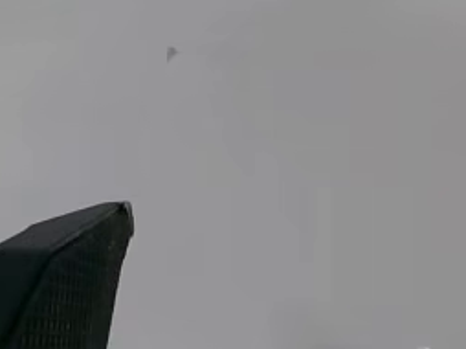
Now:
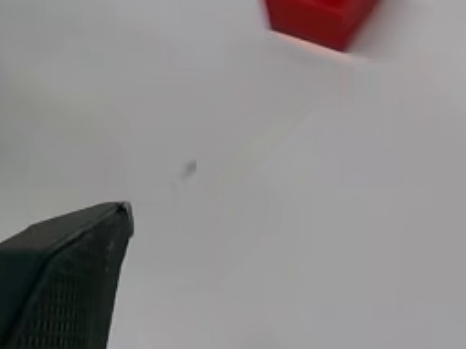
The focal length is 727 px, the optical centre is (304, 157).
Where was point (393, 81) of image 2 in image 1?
out of view
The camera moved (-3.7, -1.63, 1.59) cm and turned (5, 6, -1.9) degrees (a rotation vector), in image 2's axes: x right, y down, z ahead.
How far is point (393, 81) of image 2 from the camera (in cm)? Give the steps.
Match in image 1: out of view, so can't triangulate
Depth by eye ≈ 24.8 cm
